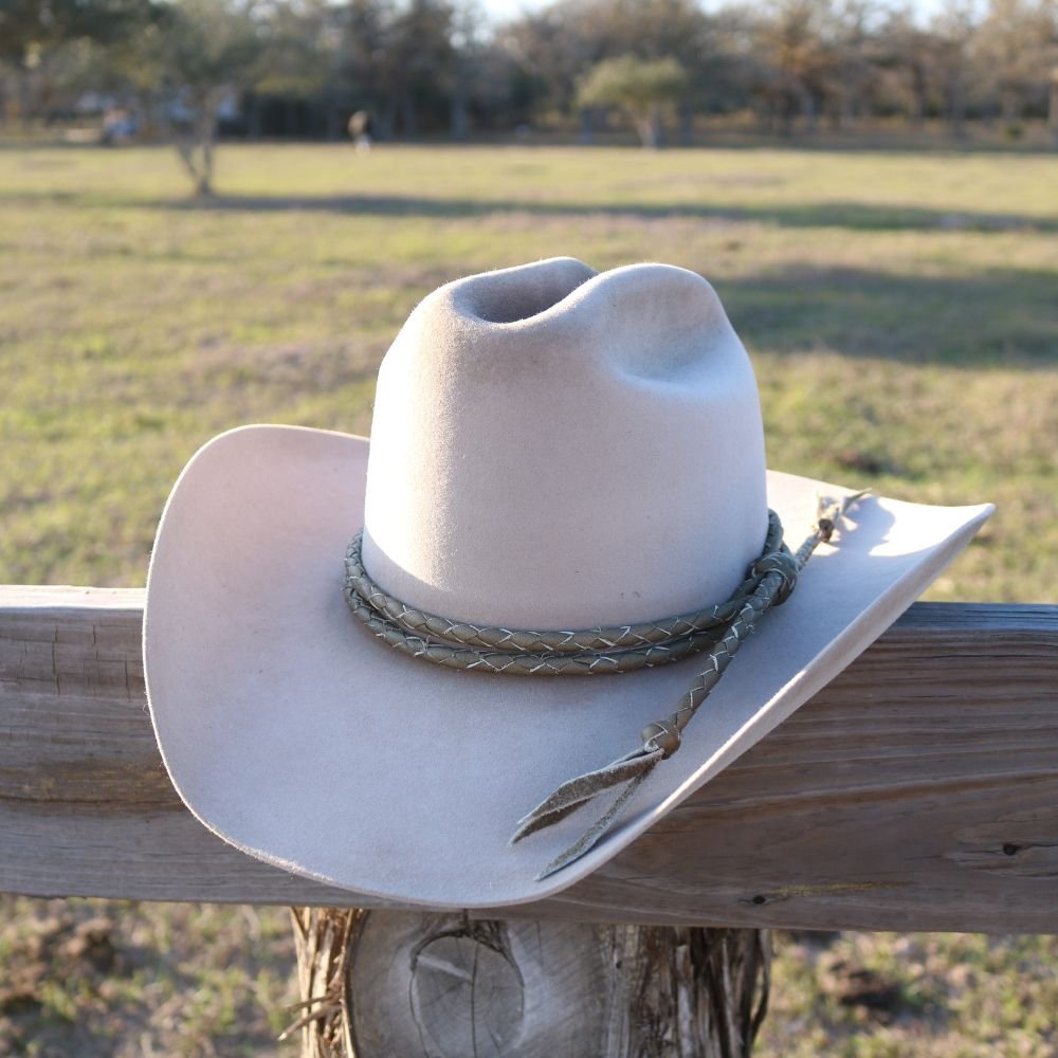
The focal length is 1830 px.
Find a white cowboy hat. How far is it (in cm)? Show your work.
Position in the image: (499, 532)
Edge pixels: (163, 754), (988, 507)
Span in pixels = sqrt((988 - 163)**2 + (754 - 507)**2) = 861 px
Physical span ~ 34.5 cm
Distance from the camera = focal length * physical span / span in pixels = 1830 * 34.5 / 861 = 73.3 cm
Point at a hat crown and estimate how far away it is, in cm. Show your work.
Position in the image: (564, 449)
Edge pixels: (367, 493), (758, 407)
Span in pixels = sqrt((758 - 367)**2 + (493 - 407)**2) = 400 px
Physical span ~ 16.0 cm
Distance from the camera = focal length * physical span / span in pixels = 1830 * 16.0 / 400 = 73.2 cm
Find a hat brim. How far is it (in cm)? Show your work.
Position in the image: (436, 731)
Edge pixels: (150, 693), (950, 560)
Span in pixels = sqrt((950 - 150)**2 + (693 - 560)**2) = 811 px
Physical span ~ 32.4 cm
Distance from the camera = focal length * physical span / span in pixels = 1830 * 32.4 / 811 = 73.1 cm
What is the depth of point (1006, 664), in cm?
72.6
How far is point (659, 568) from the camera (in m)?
0.734
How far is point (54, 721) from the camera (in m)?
0.777
